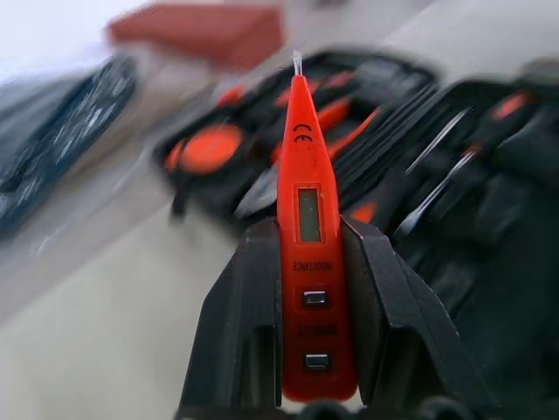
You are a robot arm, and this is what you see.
distance the spot at pixel [500, 148] and the spot at pixel [478, 179]
Give it in inches. Leave out the unit. 1.5
Is a slim all-orange screwdriver in the frame? Yes or no? yes
